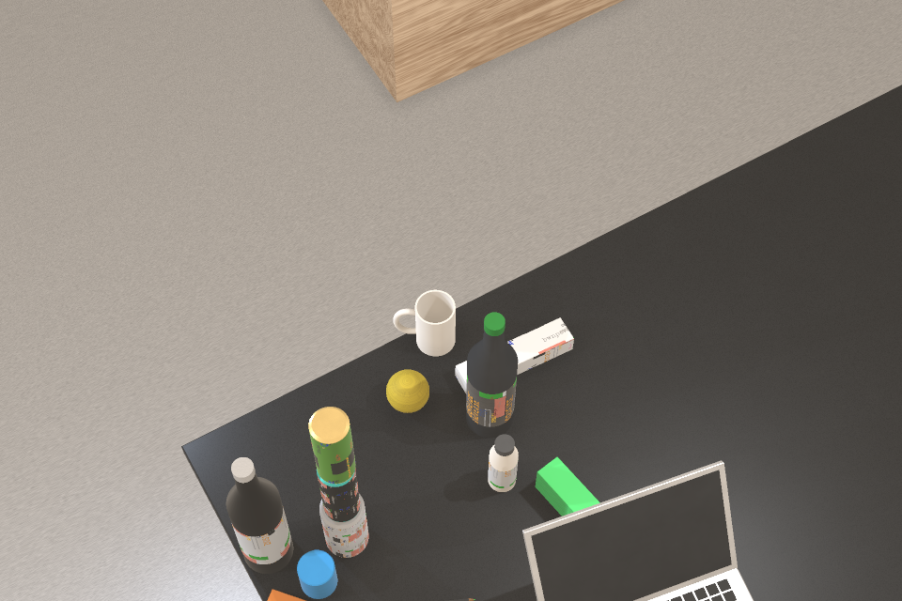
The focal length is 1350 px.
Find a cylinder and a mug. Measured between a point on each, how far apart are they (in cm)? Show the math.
Cylinder: at (317, 574), depth ≈ 197.7 cm
Mug: at (429, 332), depth ≈ 217.3 cm
Difference across the image ≈ 38.3 cm
Depth difference = 217.3 - 197.7 = 19.6 cm
Straight-line distance = √(difference across the image² + depth difference²) = √(38.3² + 19.6²) = 43.0 cm
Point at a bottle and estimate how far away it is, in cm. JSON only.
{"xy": [503, 464], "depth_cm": 202.7}
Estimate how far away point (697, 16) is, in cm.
369.6
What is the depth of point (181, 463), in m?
3.00
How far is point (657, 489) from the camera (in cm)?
193.4
